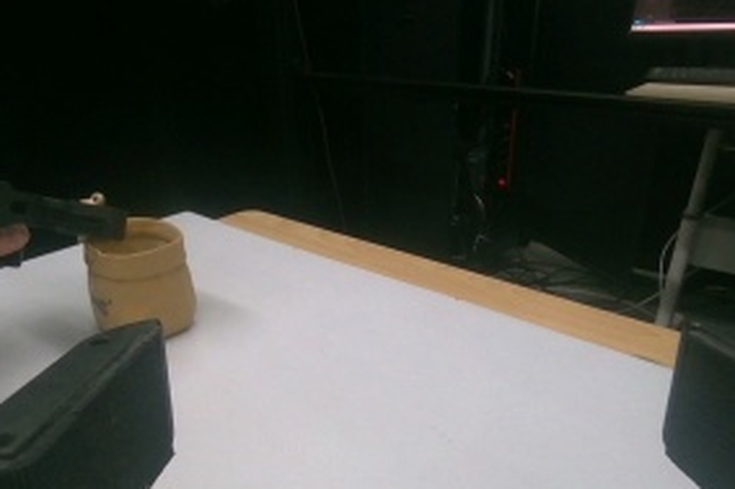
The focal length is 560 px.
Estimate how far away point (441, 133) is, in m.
1.572
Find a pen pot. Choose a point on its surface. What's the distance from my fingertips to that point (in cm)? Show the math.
Where the fingertips would meet: pixel (399, 340), depth: about 11.2 cm
Pen pot: pixel (138, 275), depth: about 40.4 cm
Forward = object depth - fingertip depth = 40.4 - 11.2 = 29.2 cm
Right of the fingertips: about -16.5 cm
Down from the fingertips: about -3.0 cm
Total distance = sqrt(forward^2 + right^2 + down^2) = sqrt(29.2^2 + (-16.5)^2 + (-3.0)^2) = 33.7 cm
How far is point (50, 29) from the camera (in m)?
1.077
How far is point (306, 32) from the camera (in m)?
1.510
